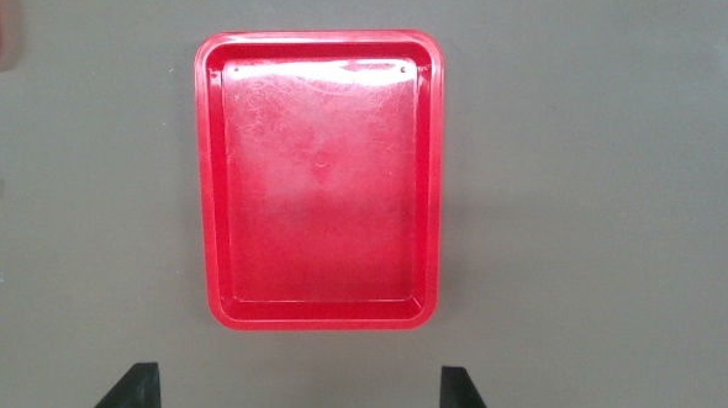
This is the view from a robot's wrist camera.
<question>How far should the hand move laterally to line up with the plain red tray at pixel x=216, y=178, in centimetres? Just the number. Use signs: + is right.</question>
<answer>-11.9</answer>
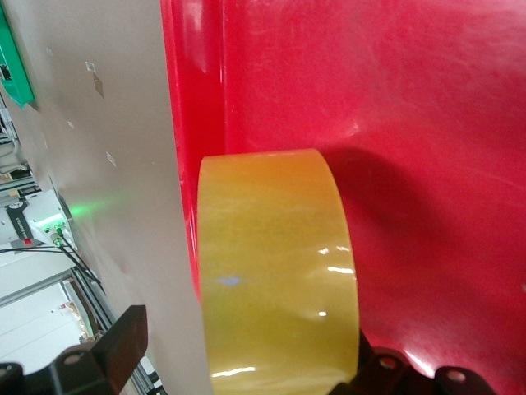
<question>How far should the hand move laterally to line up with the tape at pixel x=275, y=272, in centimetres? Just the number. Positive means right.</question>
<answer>1.4</answer>
